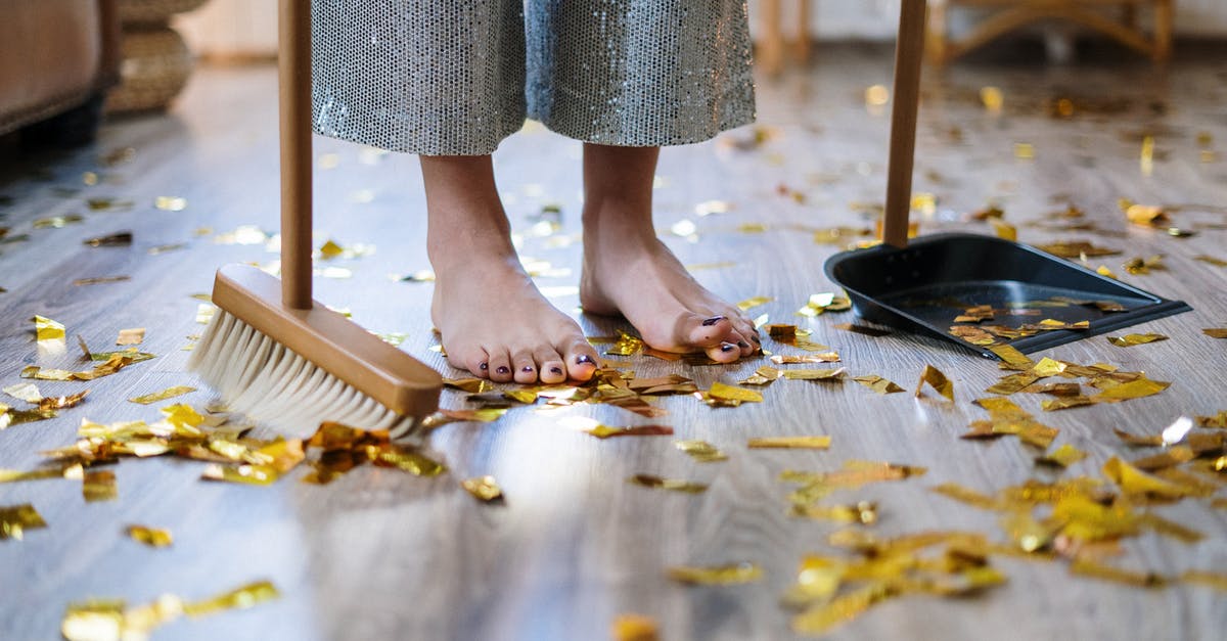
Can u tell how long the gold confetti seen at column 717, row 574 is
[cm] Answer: approximately 4.6cm
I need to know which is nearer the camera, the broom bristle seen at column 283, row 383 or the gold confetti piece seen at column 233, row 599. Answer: the gold confetti piece
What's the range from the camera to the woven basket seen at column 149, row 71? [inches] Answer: approximately 89.5in
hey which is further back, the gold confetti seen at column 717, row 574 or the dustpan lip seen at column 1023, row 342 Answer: the dustpan lip
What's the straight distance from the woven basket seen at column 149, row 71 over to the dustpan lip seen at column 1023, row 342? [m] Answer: approximately 1.473m
